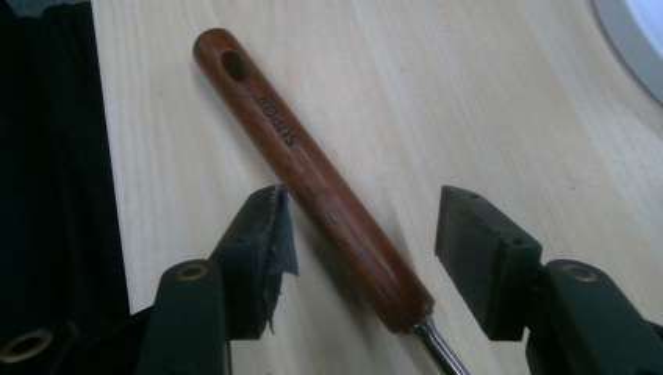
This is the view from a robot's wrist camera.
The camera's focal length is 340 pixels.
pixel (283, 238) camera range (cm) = 9.1
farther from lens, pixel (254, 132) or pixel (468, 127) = pixel (468, 127)
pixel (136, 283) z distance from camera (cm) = 11.3
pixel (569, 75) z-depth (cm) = 15.7
